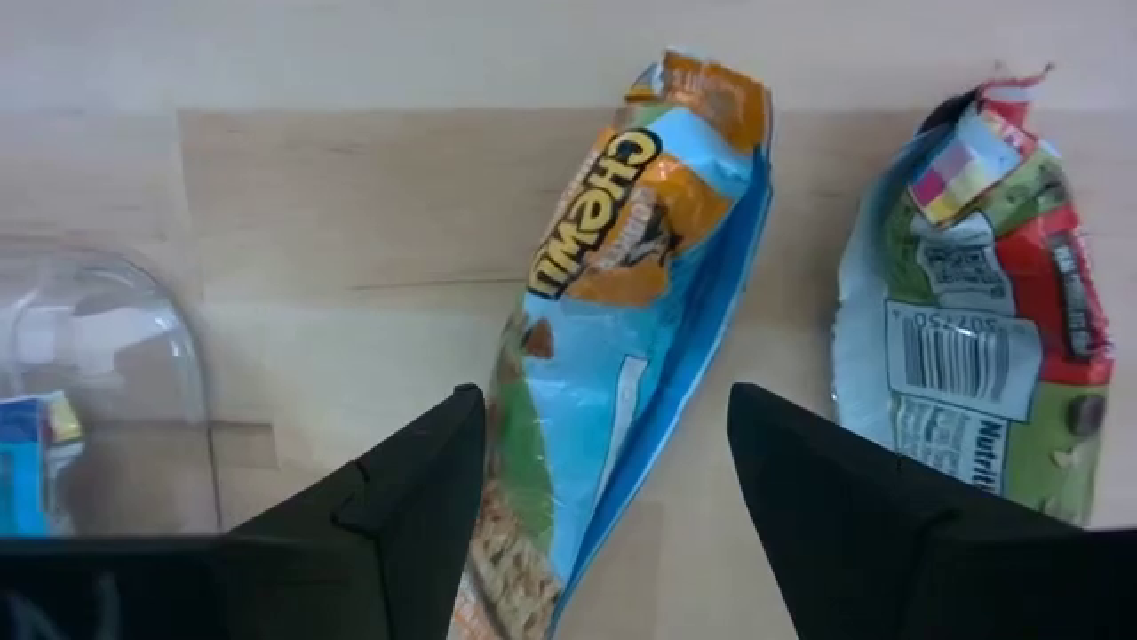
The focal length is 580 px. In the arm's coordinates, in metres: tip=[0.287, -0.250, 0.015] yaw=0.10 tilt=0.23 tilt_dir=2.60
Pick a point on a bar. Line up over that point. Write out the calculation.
Bar: pixel (622, 320)
Going straight down, the gripper lands at: (620, 411)
Gap right in the picture ~ 0.000 m
Gap up in the picture ~ 0.018 m
Picture right, in the arm's axes = (cos(yaw), sin(yaw)) = (cos(0.10), sin(0.10)) = (0.995, 0.100)
Picture up, in the arm's axes = (-sin(yaw), cos(yaw)) = (-0.100, 0.995)
Move = gap right * picture right + gap up * picture up = 0.000 * (0.995, 0.100) + 0.018 * (-0.100, 0.995) = (-0.002, 0.018) m
New position = tip + move = (0.287, -0.250) + (-0.002, 0.018) = (0.285, -0.232) m
Length of the move = sqrt((-0.002)**2 + 0.018**2) = 0.018 m
Lined up to begin with (within 0.02 m)? 0.018 < 0.02, so yes
